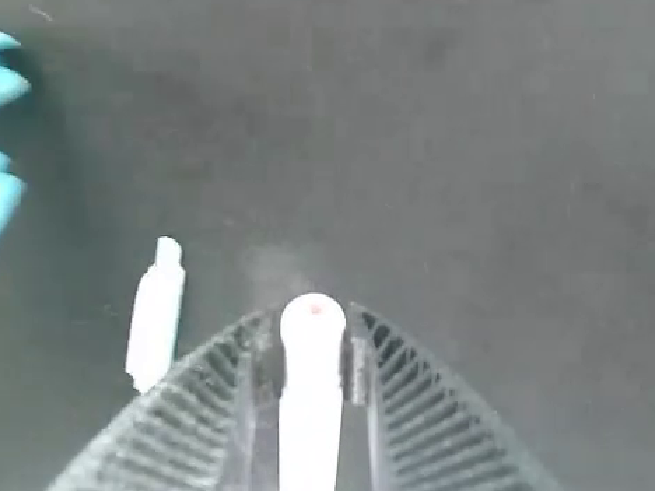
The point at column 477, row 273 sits 27.5 cm from the camera.
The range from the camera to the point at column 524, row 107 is 26.6 cm.
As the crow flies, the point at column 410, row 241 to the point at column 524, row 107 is 7.5 cm.
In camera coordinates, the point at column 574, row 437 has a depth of 28.4 cm.
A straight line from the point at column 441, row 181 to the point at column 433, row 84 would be 4.1 cm long.
